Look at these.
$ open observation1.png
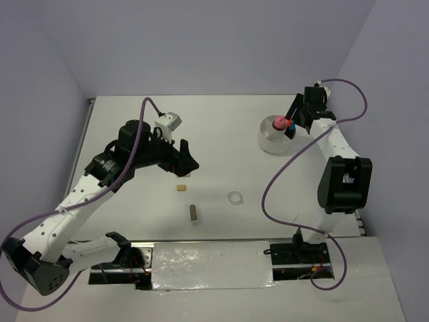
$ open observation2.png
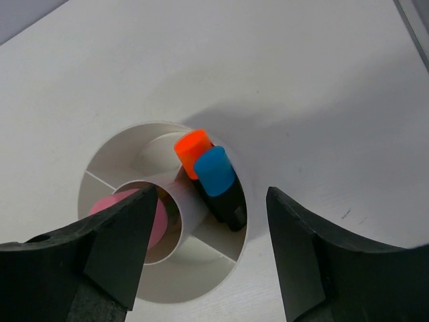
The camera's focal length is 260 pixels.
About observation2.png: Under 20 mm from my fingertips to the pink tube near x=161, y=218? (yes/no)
no
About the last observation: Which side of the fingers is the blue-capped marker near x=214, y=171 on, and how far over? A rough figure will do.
right: 2 mm
